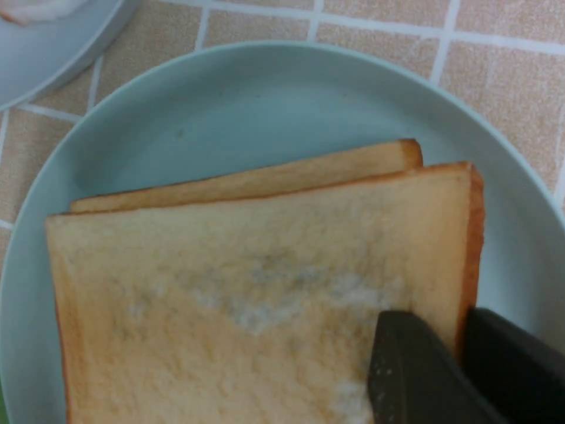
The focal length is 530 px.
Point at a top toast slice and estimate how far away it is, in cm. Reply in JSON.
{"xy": [261, 283], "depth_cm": 12.2}
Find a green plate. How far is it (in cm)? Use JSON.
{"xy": [261, 88], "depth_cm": 17.0}
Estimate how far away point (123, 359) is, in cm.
14.2
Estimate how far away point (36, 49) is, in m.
0.218
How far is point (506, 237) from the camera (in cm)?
14.6
